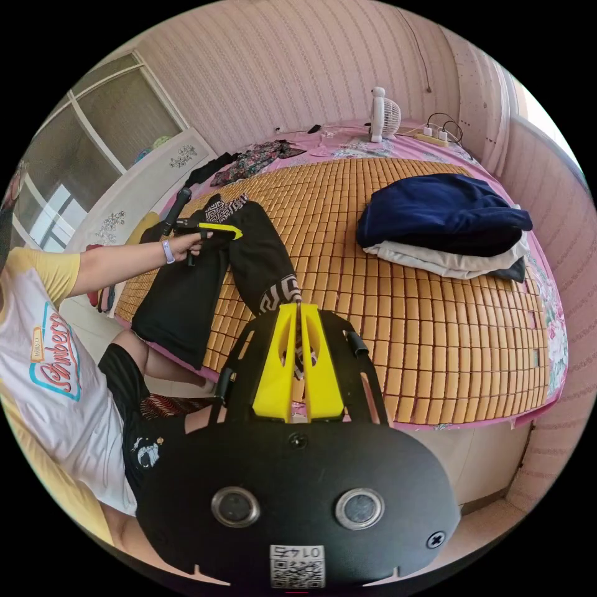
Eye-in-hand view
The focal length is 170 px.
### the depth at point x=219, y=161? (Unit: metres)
1.052 m

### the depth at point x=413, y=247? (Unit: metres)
0.253 m

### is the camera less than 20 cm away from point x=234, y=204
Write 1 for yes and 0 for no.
0

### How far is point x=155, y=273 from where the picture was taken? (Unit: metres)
0.560 m

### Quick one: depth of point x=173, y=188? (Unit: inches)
42.4 in

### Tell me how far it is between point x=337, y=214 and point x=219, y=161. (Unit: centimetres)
137.2 cm

